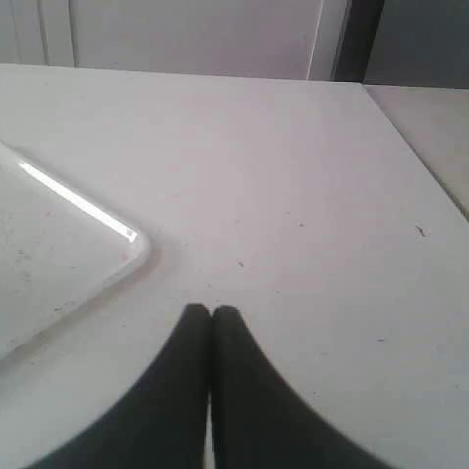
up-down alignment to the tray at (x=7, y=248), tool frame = down by 8 centimeters
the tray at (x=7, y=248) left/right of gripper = left
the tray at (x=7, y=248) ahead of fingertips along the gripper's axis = 24 centimeters
